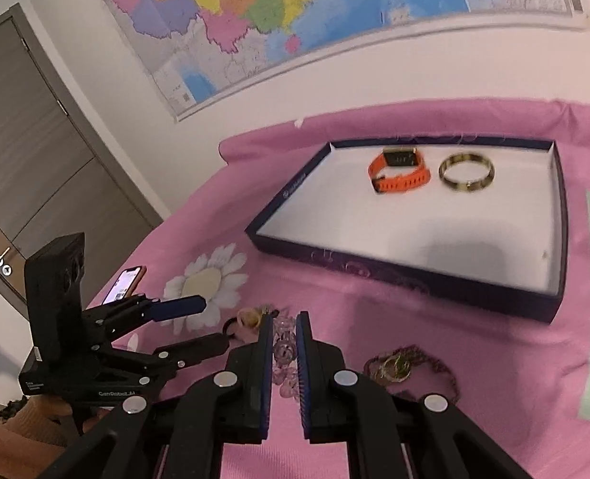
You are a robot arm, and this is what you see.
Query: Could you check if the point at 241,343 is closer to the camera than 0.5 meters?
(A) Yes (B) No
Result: A
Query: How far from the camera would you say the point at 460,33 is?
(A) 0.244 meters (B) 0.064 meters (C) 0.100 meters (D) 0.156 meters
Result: A
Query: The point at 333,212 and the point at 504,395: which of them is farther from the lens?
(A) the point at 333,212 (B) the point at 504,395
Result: A
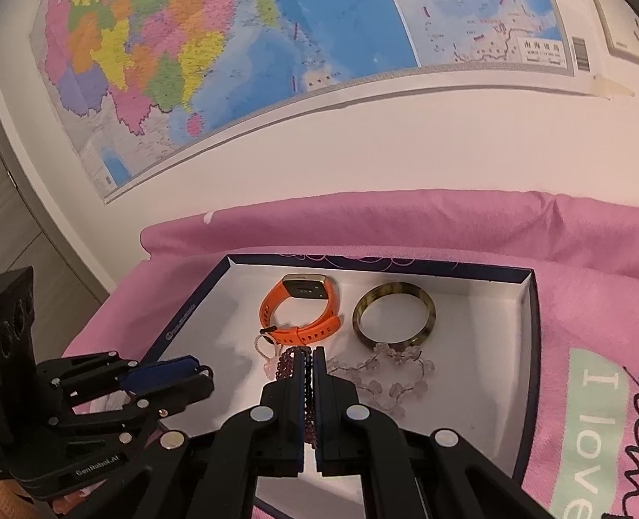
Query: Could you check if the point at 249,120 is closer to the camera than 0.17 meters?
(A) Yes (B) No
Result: B
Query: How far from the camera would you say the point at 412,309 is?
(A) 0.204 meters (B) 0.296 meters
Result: A
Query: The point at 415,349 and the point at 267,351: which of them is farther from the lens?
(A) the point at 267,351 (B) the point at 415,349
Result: A
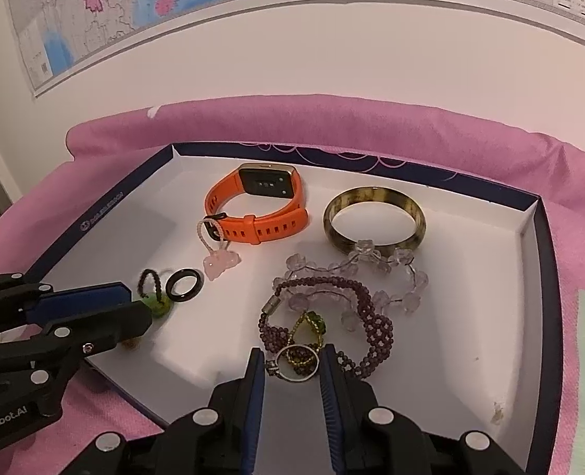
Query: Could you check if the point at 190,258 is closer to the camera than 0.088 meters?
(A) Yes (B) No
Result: B
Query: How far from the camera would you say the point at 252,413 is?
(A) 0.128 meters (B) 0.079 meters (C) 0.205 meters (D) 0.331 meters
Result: B
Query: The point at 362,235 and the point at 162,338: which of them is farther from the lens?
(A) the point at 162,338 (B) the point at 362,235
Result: B
